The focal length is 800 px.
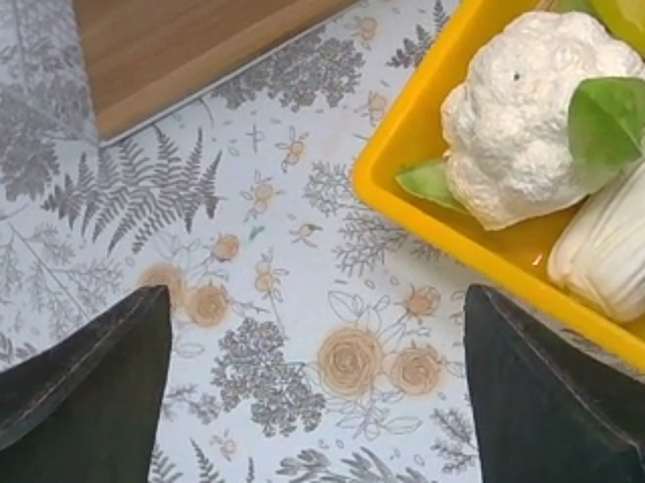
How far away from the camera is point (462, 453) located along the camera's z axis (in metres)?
0.430

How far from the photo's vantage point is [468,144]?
401 mm

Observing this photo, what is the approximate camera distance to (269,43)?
21.37 inches

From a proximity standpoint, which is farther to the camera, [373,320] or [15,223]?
[15,223]

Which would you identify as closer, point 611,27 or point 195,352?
point 611,27

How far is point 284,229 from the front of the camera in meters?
0.511

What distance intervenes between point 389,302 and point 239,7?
0.243 meters

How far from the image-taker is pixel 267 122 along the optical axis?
0.539 metres

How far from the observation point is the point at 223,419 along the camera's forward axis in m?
0.493

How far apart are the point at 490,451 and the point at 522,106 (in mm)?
274

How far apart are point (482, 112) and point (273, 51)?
0.697ft

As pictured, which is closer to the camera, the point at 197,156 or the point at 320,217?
the point at 320,217

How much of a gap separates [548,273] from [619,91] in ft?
0.349

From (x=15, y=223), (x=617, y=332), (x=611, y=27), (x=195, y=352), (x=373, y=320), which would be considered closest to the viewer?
(x=617, y=332)

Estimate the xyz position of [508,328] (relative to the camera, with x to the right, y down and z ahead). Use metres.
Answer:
(0.027, 0.013, 0.118)

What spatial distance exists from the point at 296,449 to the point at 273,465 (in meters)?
0.017

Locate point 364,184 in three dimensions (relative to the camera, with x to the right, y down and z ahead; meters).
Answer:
(0.023, -0.031, 0.426)

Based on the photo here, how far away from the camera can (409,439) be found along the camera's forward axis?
443 mm

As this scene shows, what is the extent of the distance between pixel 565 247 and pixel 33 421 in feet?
1.127

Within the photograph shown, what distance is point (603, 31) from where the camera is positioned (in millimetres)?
387

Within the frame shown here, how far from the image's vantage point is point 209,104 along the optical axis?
22.22 inches

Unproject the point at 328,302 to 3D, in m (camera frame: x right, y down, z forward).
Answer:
(0.004, 0.036, 0.485)

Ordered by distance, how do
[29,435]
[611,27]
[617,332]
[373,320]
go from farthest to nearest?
[373,320]
[611,27]
[617,332]
[29,435]
